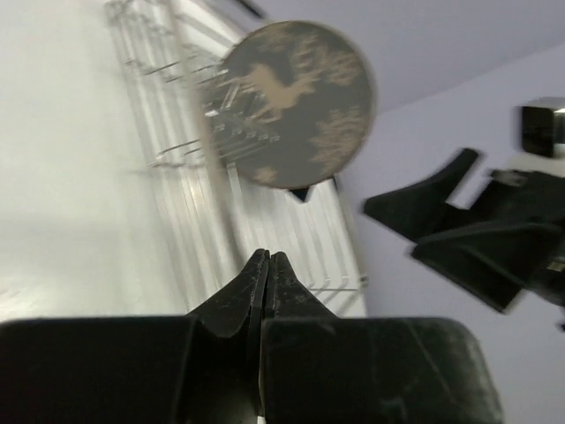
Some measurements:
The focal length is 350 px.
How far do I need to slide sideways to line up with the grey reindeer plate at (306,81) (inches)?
right 1.4 in
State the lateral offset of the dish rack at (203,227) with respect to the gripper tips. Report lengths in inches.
left 3.5 in
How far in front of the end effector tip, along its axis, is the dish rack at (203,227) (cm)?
16.3 cm
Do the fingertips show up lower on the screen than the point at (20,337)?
no
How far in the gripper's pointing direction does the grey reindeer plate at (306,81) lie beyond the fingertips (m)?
0.328 m
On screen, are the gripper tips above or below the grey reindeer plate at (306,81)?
below
